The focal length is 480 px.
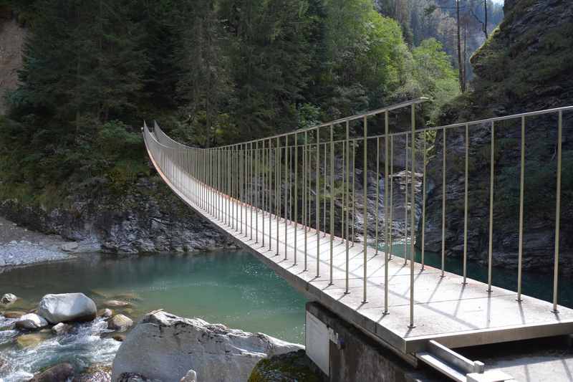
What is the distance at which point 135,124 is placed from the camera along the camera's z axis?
20.2m

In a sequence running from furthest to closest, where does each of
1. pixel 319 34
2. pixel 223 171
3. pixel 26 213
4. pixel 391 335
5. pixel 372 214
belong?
pixel 319 34 > pixel 372 214 > pixel 26 213 > pixel 223 171 > pixel 391 335

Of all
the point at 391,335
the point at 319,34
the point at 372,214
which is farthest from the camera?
the point at 319,34

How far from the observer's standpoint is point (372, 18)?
2880cm

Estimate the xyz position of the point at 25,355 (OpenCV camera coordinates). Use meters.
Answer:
(-4.06, 2.56, 7.45)

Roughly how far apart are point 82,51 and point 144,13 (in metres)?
5.13

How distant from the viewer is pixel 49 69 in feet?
61.9

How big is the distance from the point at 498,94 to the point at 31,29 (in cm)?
1999

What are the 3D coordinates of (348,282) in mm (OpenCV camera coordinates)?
(368, 540, 2846)

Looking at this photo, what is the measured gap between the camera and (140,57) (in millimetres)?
19297

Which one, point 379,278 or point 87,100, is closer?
point 379,278

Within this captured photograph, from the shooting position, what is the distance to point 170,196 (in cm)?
1758

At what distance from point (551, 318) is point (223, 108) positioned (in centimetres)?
1870

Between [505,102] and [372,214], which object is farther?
[372,214]

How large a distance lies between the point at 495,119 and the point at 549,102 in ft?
37.3

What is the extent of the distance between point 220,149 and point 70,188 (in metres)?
12.9

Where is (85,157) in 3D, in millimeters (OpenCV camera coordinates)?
(-7387, -1238, 17625)

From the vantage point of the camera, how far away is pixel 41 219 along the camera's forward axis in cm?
1645

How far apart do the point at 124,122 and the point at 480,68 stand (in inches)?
549

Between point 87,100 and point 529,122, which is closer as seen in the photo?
point 529,122

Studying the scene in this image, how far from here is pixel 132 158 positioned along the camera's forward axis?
18.5m

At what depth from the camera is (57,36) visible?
19188mm

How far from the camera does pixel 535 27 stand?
45.4ft
